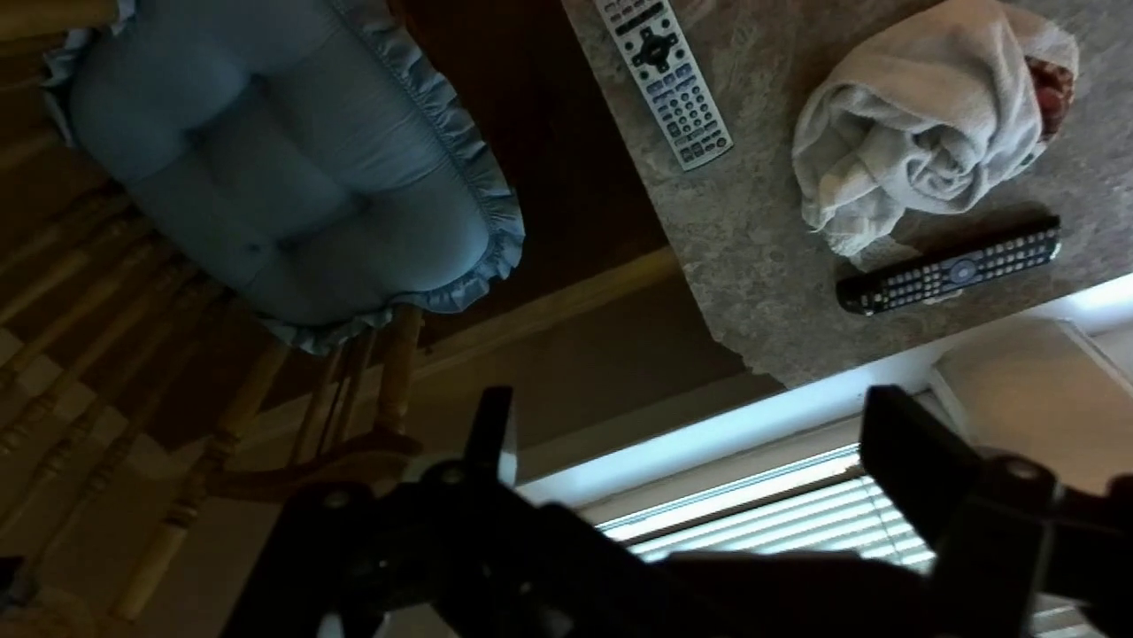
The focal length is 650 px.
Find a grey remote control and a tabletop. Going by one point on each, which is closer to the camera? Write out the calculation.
Grey remote control: at (670, 88), depth ≈ 54.1 cm
Tabletop: at (761, 292), depth ≈ 70.3 cm
Comparison: 54.1 < 70.3
Answer: grey remote control
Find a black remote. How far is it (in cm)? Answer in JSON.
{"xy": [948, 266], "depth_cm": 65.6}
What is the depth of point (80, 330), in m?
0.805
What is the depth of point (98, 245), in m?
0.783
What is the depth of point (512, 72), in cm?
108.6
